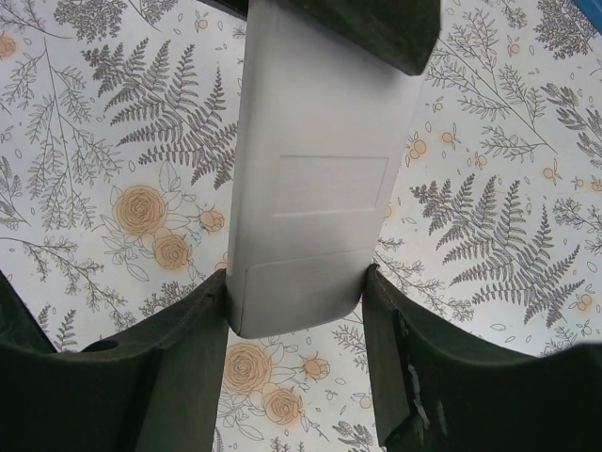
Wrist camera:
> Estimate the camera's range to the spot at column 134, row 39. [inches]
11.7 inches
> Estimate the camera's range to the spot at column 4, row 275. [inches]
11.2 inches
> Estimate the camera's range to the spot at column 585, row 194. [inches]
11.8 inches
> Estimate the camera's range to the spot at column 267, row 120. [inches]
3.6 inches
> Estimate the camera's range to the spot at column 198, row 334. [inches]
3.7 inches
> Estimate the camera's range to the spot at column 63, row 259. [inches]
11.2 inches
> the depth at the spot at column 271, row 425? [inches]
11.1 inches
